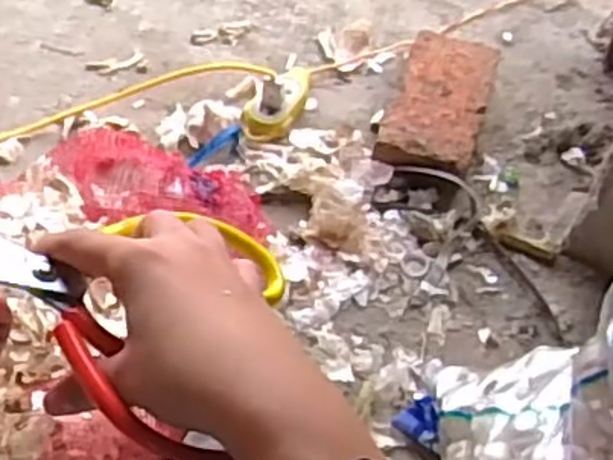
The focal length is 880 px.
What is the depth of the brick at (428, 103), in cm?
108.4
